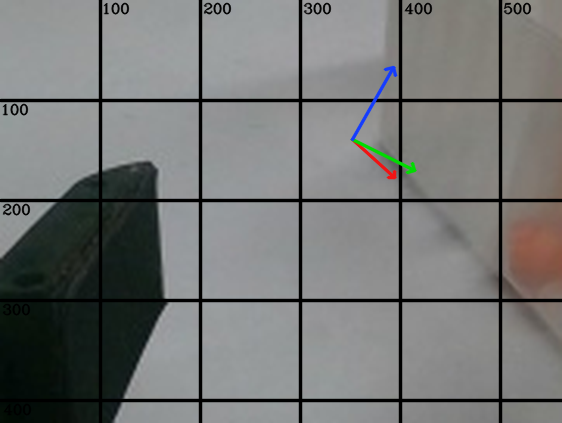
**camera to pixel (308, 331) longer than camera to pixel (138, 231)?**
Yes.

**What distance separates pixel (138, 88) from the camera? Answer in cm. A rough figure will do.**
29

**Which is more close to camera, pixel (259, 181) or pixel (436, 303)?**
pixel (436, 303)

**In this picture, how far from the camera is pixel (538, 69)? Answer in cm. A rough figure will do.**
17

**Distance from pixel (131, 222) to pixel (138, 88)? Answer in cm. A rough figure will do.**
22

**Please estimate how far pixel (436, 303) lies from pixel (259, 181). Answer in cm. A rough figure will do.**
8

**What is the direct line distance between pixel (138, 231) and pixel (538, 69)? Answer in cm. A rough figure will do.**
13

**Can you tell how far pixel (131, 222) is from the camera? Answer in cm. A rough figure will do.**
9

